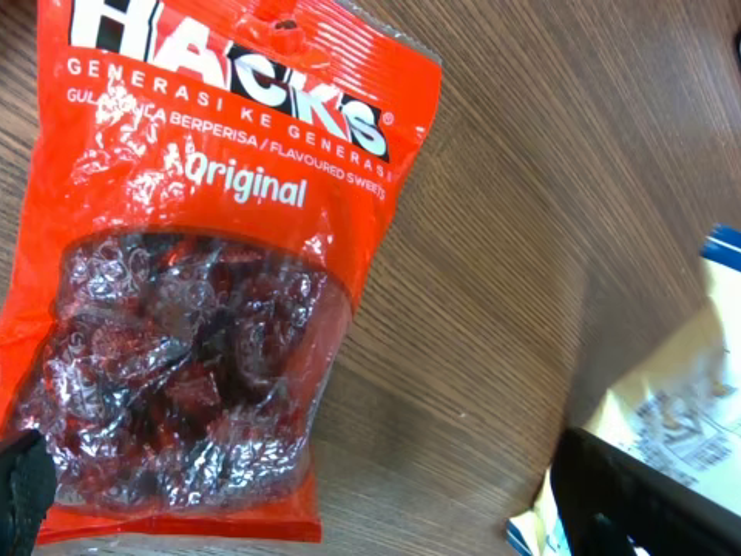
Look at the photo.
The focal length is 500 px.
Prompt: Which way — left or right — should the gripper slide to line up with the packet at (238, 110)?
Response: left

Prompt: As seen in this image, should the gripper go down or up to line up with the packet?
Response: up

